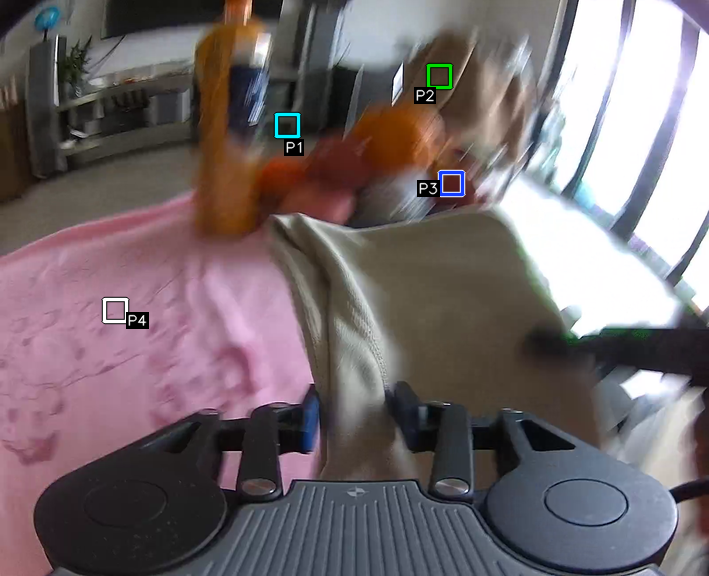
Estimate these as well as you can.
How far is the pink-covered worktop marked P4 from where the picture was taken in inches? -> 9.7
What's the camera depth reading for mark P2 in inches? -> 42.9
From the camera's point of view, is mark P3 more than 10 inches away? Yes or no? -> Yes.
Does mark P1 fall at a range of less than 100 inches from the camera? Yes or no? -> Yes.
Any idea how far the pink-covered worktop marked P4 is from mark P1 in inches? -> 85.1
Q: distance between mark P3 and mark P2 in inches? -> 41.7
